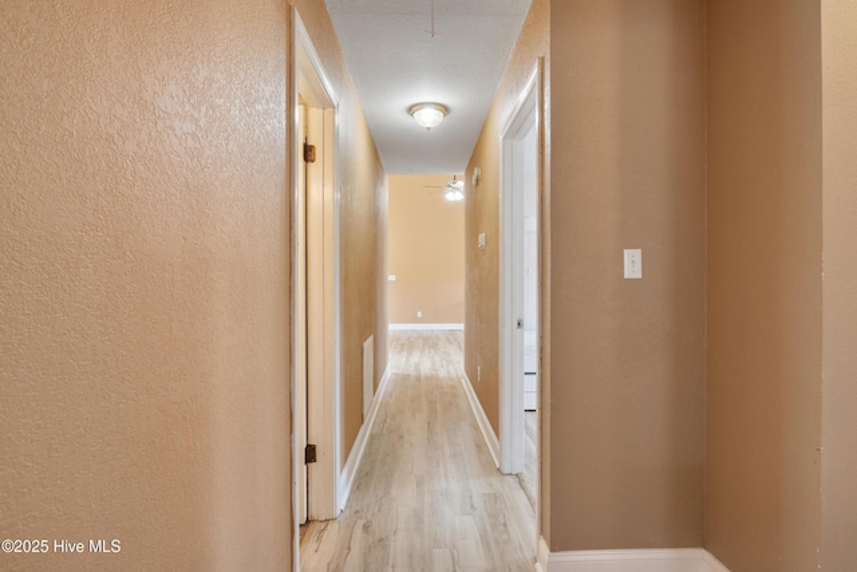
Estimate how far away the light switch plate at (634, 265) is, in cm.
162.1
